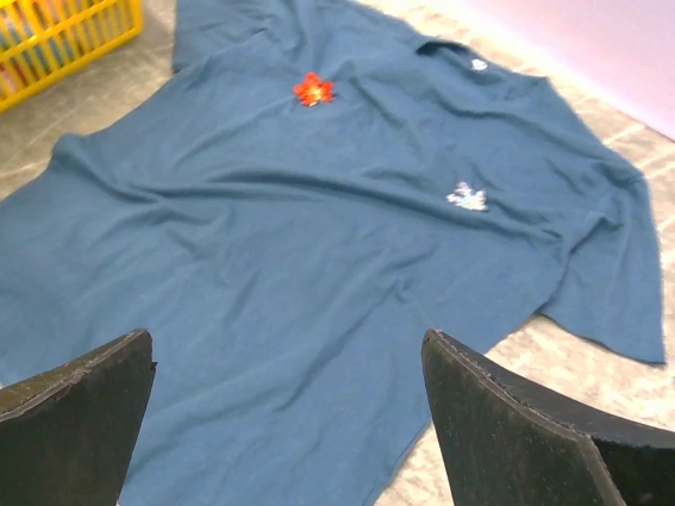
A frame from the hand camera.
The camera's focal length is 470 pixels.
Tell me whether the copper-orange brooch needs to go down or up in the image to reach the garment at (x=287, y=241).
down
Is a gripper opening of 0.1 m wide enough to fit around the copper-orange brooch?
yes
